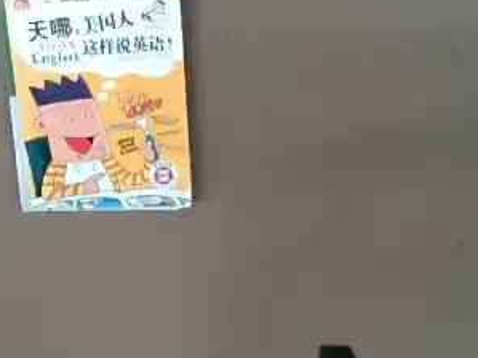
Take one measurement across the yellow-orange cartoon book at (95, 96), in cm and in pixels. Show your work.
Real size ≈ 18.0 cm
Edges: (10, 102), (184, 91)
Apparent size = √((184 - 10)² + (102 - 91)²) = 174 px
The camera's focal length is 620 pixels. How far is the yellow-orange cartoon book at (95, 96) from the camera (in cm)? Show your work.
Distance = focal length × real size / apparent size = 620 × 18.0 / 174 = 64.1 cm
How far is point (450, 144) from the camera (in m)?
0.639
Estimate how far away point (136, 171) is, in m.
0.649
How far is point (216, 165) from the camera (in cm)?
66.5
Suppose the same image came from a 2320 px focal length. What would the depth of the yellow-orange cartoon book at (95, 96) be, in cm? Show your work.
Distance = focal length × real size / apparent size = 2320 × 18.0 / 174 = 240.0 cm
